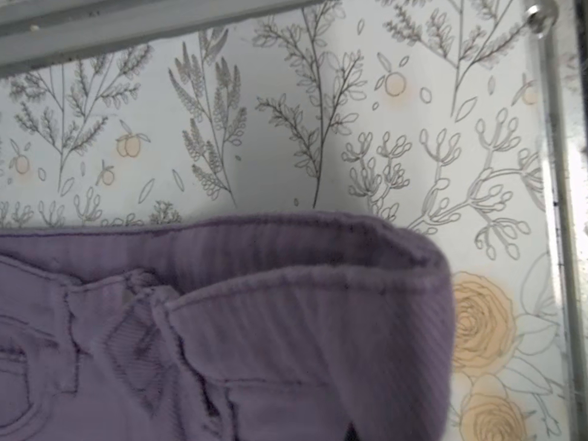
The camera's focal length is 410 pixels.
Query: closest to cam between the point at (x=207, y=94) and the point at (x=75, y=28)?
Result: the point at (x=207, y=94)
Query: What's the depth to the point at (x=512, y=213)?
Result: 146 mm
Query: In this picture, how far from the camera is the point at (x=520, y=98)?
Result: 140 mm
